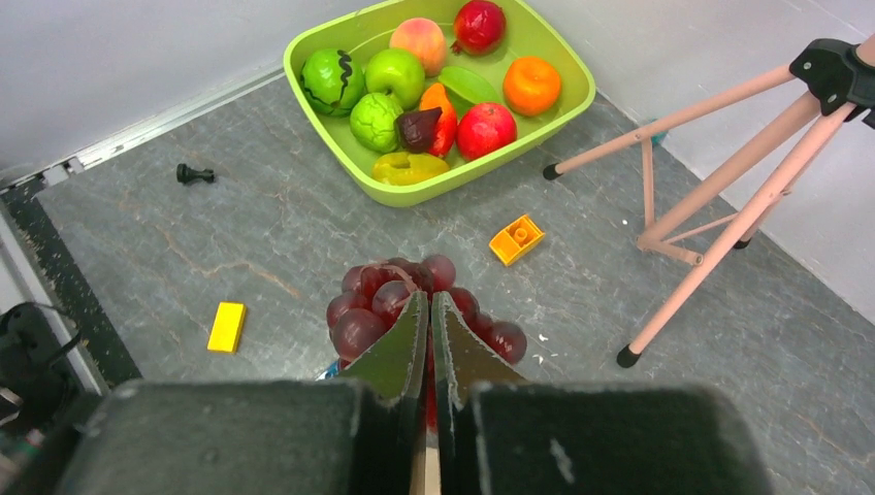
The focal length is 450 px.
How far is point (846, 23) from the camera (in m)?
0.429
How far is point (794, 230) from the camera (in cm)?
57.3
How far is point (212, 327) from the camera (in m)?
0.468
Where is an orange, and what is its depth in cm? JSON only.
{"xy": [532, 79], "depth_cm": 59.6}
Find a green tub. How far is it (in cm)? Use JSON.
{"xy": [356, 33], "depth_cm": 59.4}
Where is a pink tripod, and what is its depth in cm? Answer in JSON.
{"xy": [834, 66], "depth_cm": 30.2}
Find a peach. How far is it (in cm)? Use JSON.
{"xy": [417, 36], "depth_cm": 59.3}
